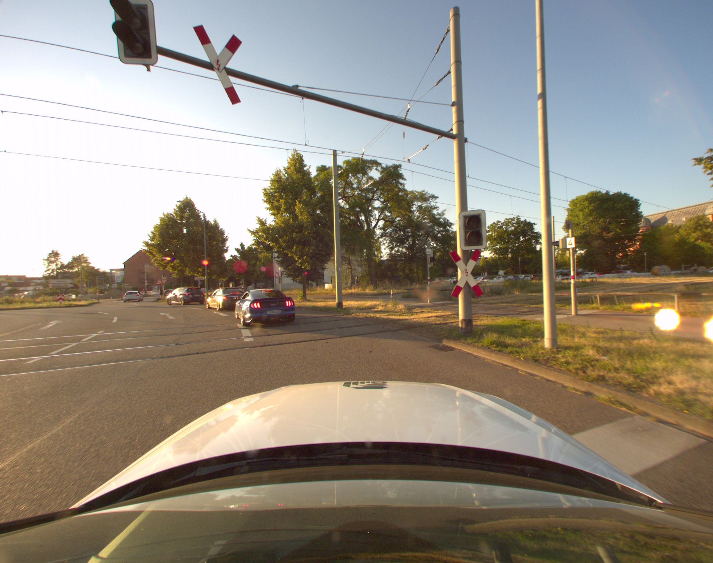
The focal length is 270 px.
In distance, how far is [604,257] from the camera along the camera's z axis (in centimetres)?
6003

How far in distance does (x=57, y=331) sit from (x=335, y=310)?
1071 centimetres

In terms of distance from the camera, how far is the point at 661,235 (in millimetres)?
68043

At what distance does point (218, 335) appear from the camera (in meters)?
8.05

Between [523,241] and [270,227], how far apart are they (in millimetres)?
69804

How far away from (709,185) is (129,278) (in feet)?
346

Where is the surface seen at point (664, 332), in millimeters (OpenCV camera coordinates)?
(7180, 1239, 6331)

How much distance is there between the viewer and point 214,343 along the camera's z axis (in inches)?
277

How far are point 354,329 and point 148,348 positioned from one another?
5350 millimetres

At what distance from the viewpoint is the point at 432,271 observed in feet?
111

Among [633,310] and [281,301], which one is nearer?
[281,301]

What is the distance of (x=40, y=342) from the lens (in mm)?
7741

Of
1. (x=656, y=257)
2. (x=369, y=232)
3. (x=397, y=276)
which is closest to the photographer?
(x=369, y=232)

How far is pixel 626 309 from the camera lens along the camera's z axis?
34.1 feet

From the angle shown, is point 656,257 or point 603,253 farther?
point 603,253

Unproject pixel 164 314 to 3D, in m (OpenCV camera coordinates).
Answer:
(-11.06, 1.93, 14.95)

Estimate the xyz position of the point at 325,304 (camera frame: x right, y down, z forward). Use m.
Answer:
(-2.27, 1.52, 16.69)

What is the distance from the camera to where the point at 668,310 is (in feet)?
30.6

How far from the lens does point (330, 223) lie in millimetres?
19521

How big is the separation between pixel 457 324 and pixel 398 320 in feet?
6.78

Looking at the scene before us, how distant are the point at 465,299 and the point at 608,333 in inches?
446

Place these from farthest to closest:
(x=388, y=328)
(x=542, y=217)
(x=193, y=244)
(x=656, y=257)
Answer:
(x=656, y=257)
(x=193, y=244)
(x=388, y=328)
(x=542, y=217)

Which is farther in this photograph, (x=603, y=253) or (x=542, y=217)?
(x=603, y=253)
